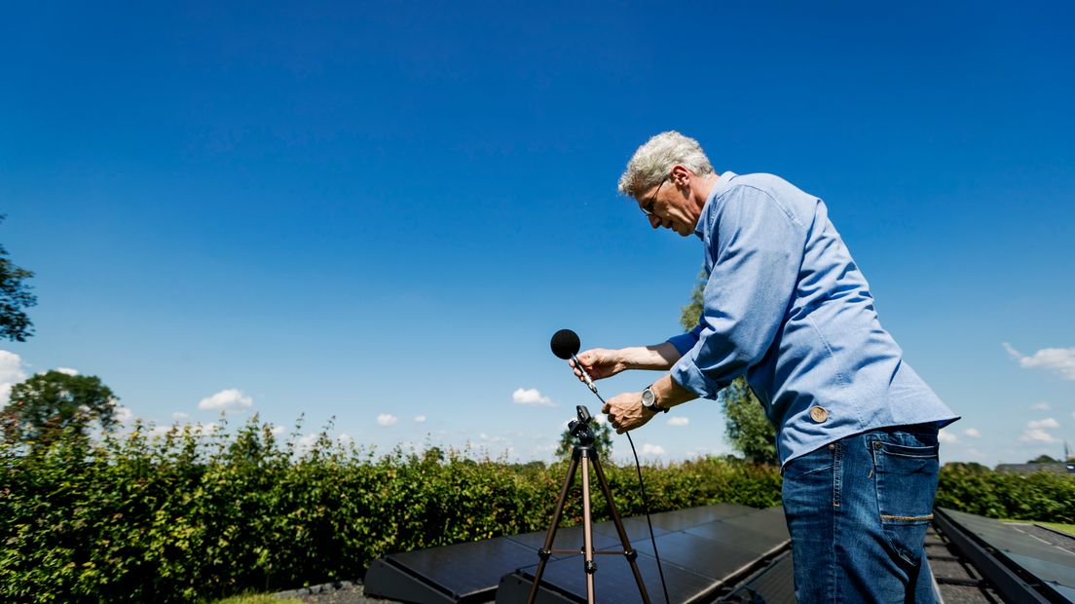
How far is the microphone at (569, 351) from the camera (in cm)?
260.0
